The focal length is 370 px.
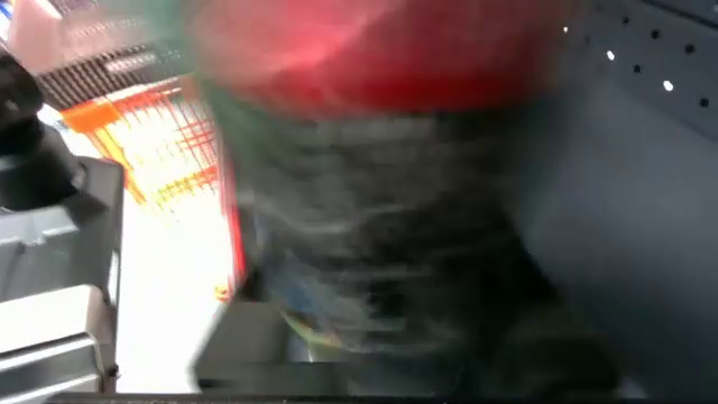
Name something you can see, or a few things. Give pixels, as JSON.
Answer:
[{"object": "chip can", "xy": [381, 213]}]

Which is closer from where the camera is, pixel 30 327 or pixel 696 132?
pixel 696 132

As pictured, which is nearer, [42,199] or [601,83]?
[601,83]

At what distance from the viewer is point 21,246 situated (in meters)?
0.381

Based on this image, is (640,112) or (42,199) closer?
(640,112)

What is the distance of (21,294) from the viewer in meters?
0.344

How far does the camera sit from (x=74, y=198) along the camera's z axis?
0.412 meters

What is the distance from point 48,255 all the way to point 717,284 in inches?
20.98

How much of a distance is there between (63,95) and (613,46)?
71.3 cm

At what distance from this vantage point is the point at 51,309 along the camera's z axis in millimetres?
334

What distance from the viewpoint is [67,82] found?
557mm

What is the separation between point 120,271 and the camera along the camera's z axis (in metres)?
0.390

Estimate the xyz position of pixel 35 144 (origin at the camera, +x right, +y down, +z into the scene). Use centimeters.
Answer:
(-32.6, -5.8, 36.8)

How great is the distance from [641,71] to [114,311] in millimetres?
505

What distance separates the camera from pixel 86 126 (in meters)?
0.586

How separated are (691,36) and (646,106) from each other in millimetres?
50

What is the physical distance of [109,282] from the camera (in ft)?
1.218

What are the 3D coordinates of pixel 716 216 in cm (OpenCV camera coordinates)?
(19.5, 0.8, 19.8)
